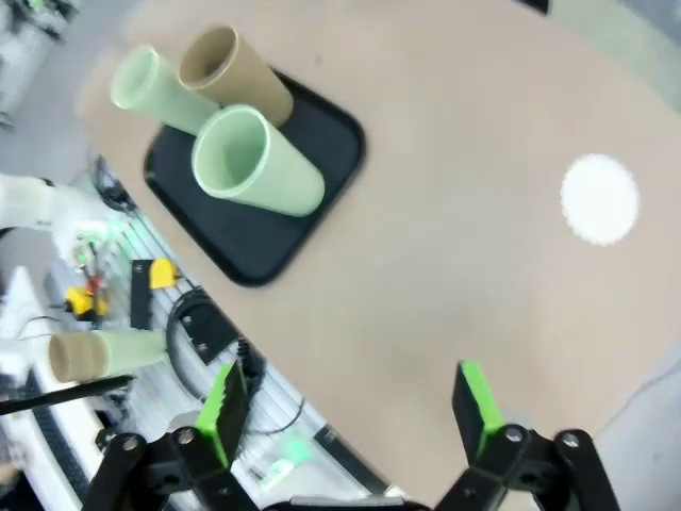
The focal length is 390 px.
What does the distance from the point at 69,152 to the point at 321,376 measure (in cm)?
254.7

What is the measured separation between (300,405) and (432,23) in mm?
621

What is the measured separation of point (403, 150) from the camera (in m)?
0.448

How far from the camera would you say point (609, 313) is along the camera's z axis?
1.181 feet

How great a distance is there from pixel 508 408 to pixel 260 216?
0.388 m

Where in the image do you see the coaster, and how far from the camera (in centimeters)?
[601,198], 36.8 centimeters

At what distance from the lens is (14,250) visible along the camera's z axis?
7.217 ft

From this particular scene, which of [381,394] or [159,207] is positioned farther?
[159,207]

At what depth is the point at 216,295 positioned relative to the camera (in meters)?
0.519

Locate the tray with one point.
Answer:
[256, 250]

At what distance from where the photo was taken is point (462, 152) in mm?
425

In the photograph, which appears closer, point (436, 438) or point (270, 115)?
point (436, 438)

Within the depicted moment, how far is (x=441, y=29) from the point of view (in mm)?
439

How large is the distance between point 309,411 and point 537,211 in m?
0.467

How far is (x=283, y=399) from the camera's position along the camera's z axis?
2.083ft

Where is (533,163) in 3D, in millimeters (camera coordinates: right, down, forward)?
(215, -118, 397)

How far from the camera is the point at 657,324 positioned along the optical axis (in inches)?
13.27

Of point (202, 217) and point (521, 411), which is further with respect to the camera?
point (202, 217)

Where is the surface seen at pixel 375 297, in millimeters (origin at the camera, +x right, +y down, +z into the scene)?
(34, 37, 450)
